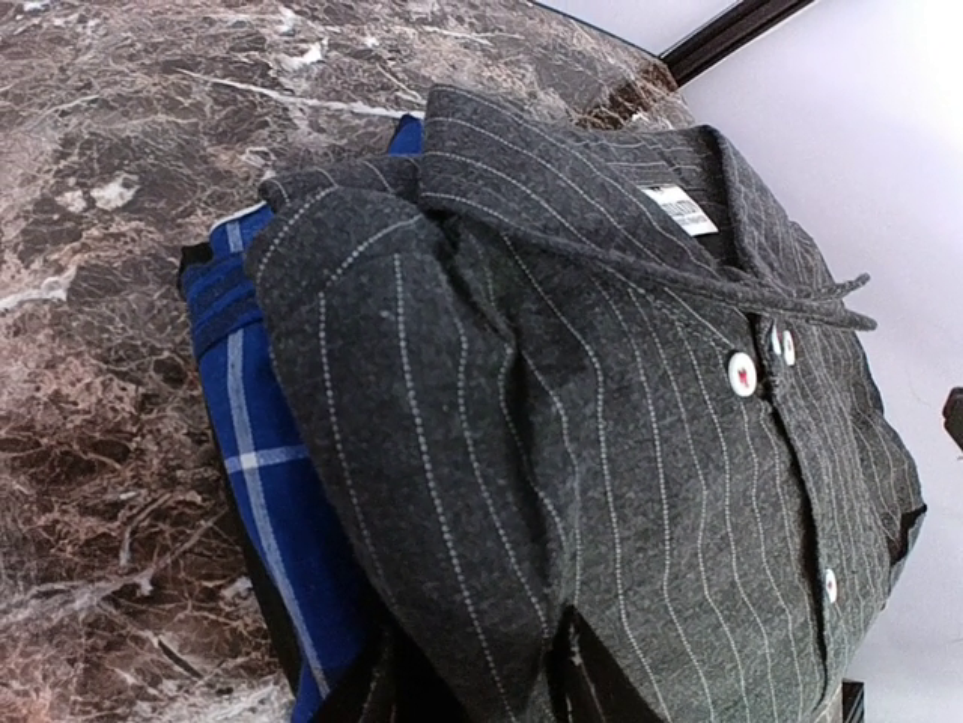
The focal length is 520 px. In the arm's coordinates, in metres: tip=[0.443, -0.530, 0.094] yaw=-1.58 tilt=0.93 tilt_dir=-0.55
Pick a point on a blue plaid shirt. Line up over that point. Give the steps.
Blue plaid shirt: pixel (262, 452)
Going straight down, the gripper lands at: (480, 637)
Error right in the picture ≈ -0.042 m
Error up in the picture ≈ 0.035 m
Picture right, in the arm's axes = (cos(yaw), sin(yaw)) = (cos(-1.58), sin(-1.58)) = (-0.009, -1.000)
Picture up, in the arm's axes = (-sin(yaw), cos(yaw)) = (1.000, -0.009)
Move = error right * picture right + error up * picture up = -0.042 * (-0.009, -1.000) + 0.035 * (1.000, -0.009) = (0.035, 0.042) m
Goal = tip + move = (0.443, -0.530) + (0.035, 0.042) = (0.478, -0.488) m
Length of the move = sqrt(0.035^2 + 0.042^2) = 0.055 m
Lined up before the move (within 0.02 m)? 0.055 >= 0.02, so no
